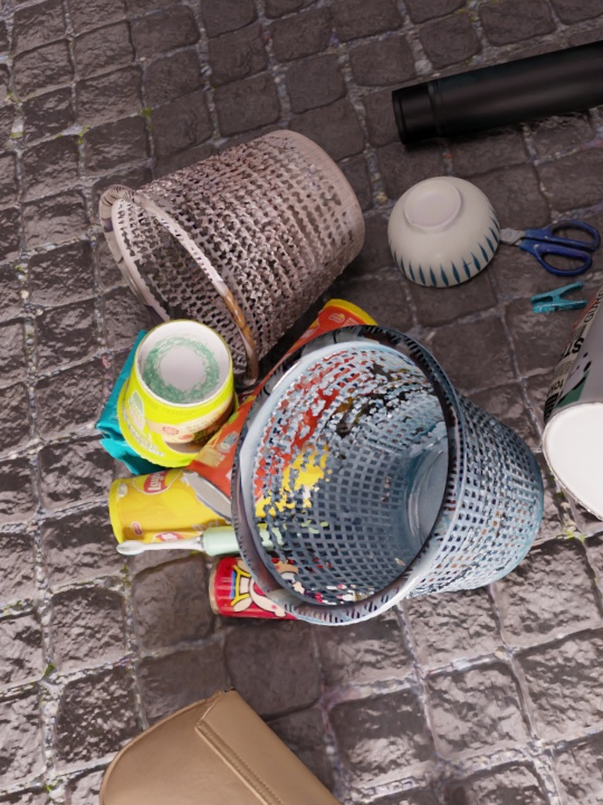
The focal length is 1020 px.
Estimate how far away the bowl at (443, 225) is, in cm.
104.6
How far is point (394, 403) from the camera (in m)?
0.96
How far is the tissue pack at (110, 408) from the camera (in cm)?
100.3
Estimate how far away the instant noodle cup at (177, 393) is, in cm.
89.7
